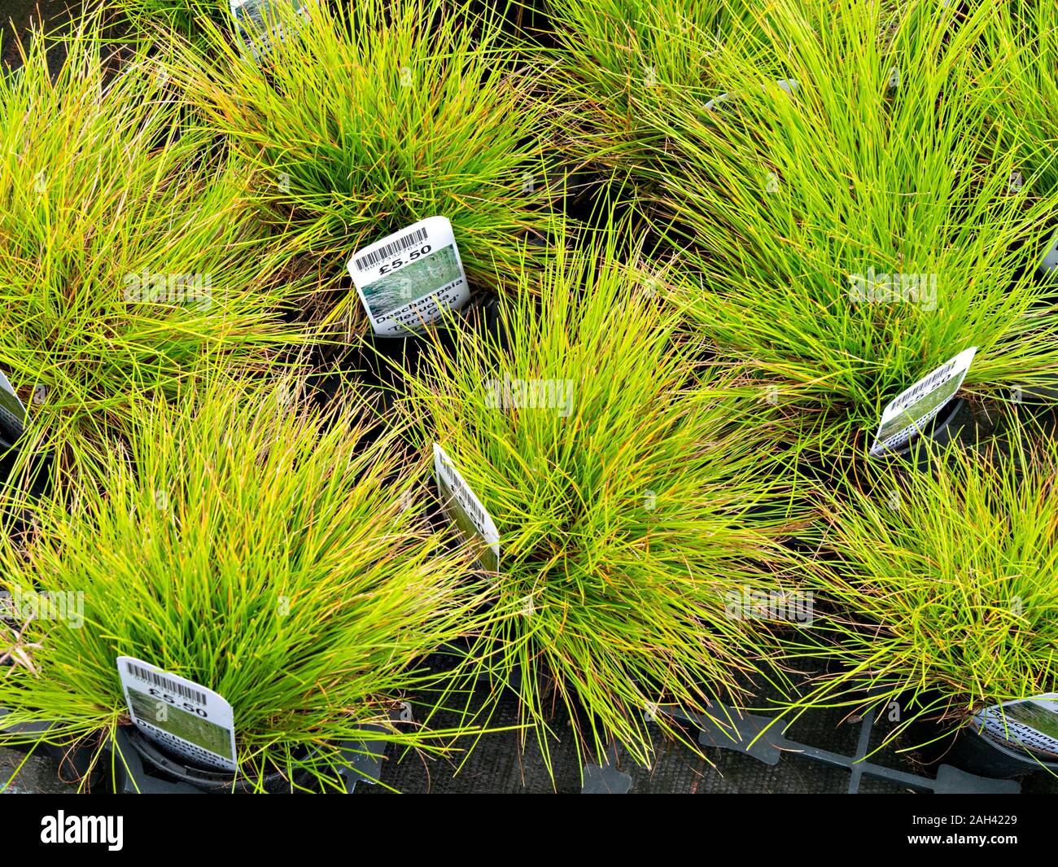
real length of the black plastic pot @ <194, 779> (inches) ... 5
